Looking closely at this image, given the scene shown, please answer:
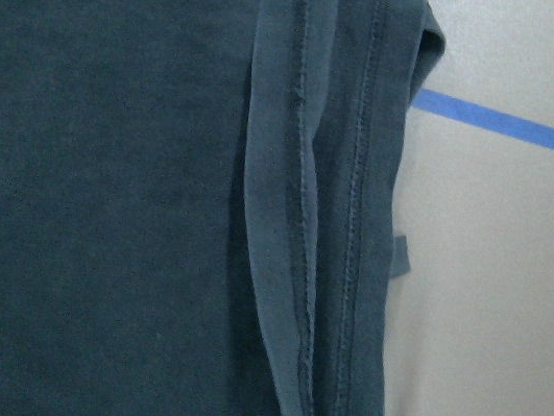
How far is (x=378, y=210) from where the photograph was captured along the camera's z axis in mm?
203

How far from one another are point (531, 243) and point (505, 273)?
0.063ft

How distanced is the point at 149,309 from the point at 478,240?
144mm

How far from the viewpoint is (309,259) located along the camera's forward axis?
19.3 centimetres

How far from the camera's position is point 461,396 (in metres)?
0.209

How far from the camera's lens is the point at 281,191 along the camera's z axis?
0.636 feet

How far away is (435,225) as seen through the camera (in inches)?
8.40

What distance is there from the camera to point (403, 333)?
20.8cm

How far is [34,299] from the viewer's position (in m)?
0.187

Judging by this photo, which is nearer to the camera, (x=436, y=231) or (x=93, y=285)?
(x=93, y=285)

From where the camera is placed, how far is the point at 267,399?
0.623 feet

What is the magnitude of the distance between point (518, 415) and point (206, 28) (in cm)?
21.4

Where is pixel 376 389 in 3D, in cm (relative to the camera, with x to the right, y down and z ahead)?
(3.9, 7.2, 19.3)

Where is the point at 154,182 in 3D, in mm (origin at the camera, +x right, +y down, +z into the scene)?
(-49, -10, 195)

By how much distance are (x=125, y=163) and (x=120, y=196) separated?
1.4 cm

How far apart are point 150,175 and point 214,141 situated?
0.029 meters

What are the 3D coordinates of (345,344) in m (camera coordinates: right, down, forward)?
(0.027, 0.054, 0.192)

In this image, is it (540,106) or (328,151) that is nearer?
(328,151)

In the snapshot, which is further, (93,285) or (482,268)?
(482,268)

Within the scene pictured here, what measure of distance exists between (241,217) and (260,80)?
0.057 meters

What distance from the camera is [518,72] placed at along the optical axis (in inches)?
8.76
